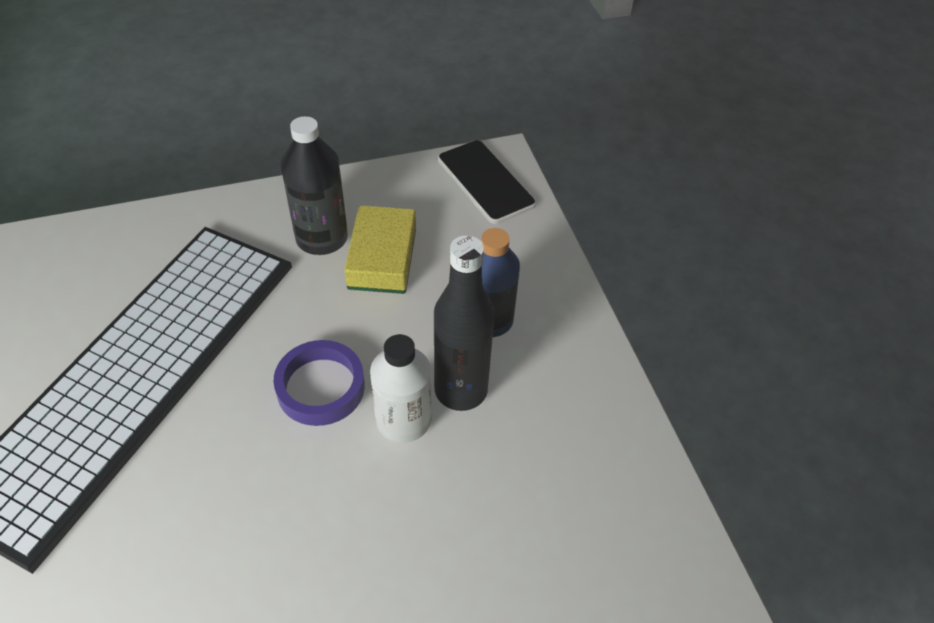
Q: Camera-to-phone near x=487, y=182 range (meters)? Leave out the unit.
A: 1.119
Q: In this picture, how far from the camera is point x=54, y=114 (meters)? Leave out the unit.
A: 2.275
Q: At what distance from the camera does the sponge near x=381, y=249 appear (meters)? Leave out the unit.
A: 1.000
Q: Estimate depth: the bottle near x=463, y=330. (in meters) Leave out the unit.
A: 0.793
